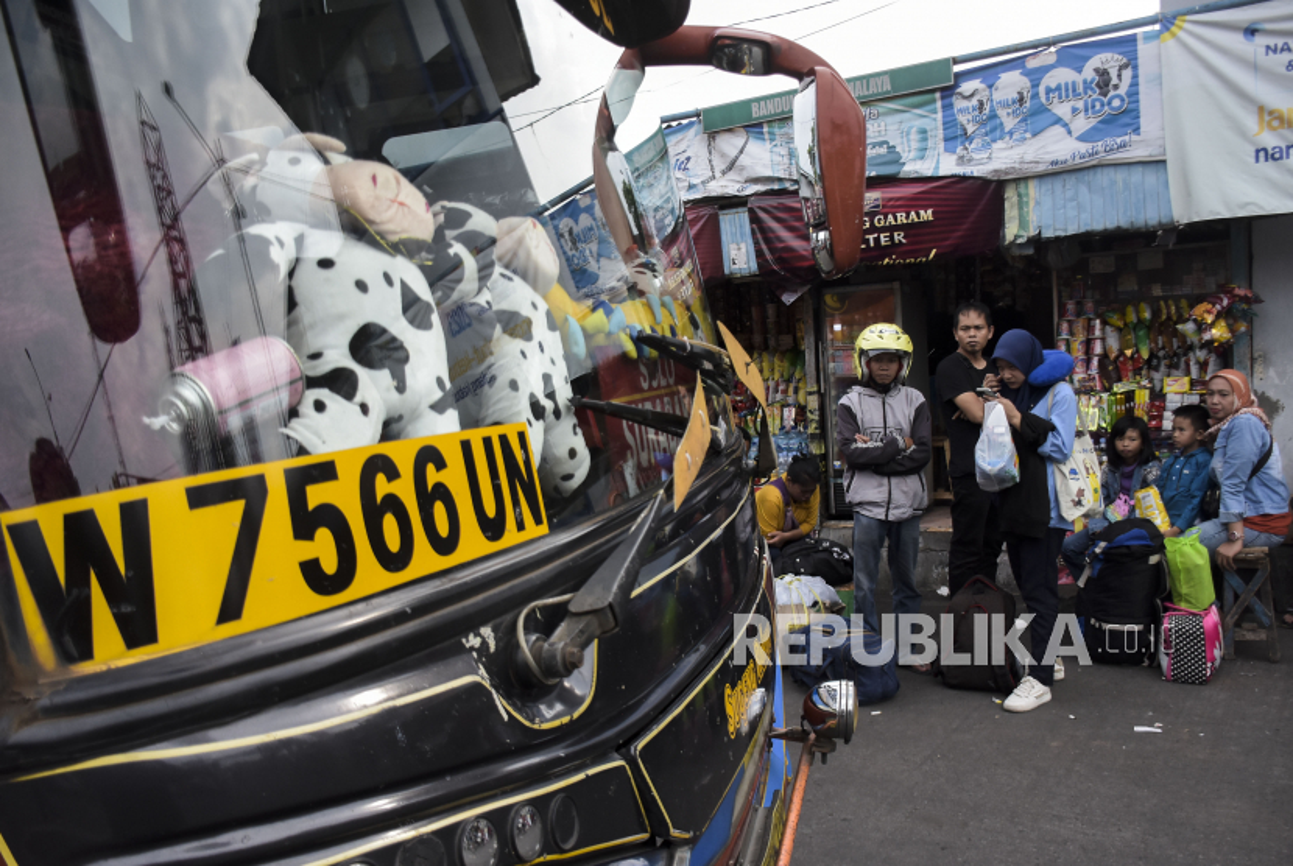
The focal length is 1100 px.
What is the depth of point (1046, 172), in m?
6.404
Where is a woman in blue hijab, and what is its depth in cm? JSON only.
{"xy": [1035, 492], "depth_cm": 475.2}
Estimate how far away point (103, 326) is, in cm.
194.8
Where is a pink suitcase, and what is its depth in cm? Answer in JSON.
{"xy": [1189, 644], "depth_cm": 498.3}
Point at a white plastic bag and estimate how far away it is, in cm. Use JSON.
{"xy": [996, 452], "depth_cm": 465.9}
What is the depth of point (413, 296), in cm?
217.7
